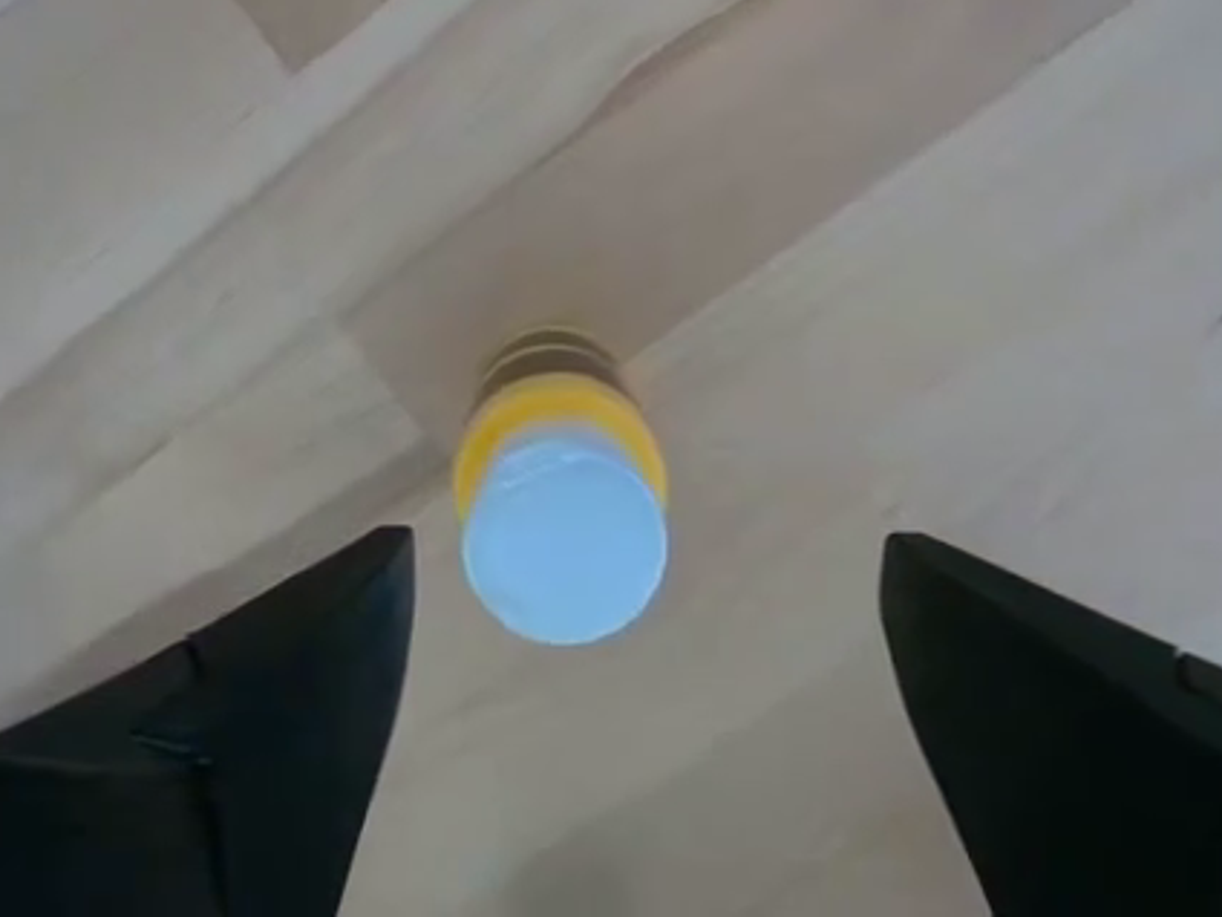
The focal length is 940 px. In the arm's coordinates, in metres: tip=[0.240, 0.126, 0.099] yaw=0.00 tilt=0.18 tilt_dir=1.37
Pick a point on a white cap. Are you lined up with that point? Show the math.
White cap: at (563, 520)
Spot straight below the gripper: (632, 535)
Gap right in the picture ≈ -0.009 m
Gap up in the picture ≈ 0.003 m
Picture right, in the arm's axes = (cos(yaw), sin(yaw)) = (cos(0.00), sin(0.00)) = (1.000, 0.000)
Picture up, in the arm's axes = (-sin(yaw), cos(yaw)) = (0.000, 1.000)
Move = gap right · picture right + gap up · picture up = -0.009 · (1.000, 0.000) + 0.003 · (0.000, 1.000) = (-0.009, 0.003) m
Target = tip + move = (0.240, 0.126) + (-0.009, 0.003) = (0.231, 0.129) m
Distance to move = √((-0.009)² + 0.003²) = 0.009 m
Lined up (within 0.02 m)? 0.009 < 0.02, so yes
